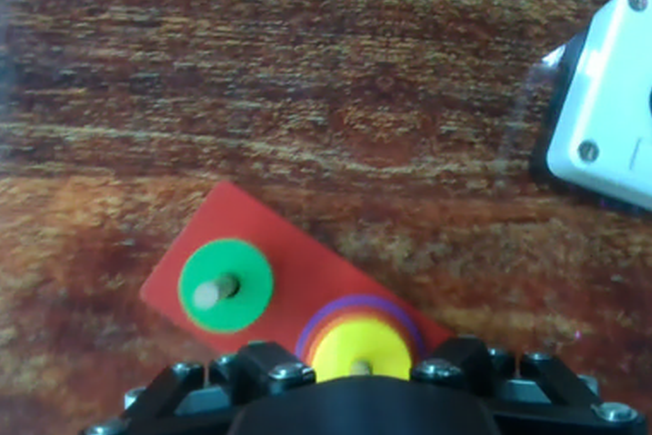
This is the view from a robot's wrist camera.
Input: Turn the photo upside down with a half-turn. Is the tiny yellow disc at pixel <361, 346> then to the left or right of the green disc at pixel <228, 256>?
Output: left
Input: If the green disc at pixel <228, 256> had been mistakenly moved to exactly where the tiny yellow disc at pixel <361, 346> is, which way would it need to go back in the image, left or right?
Output: left
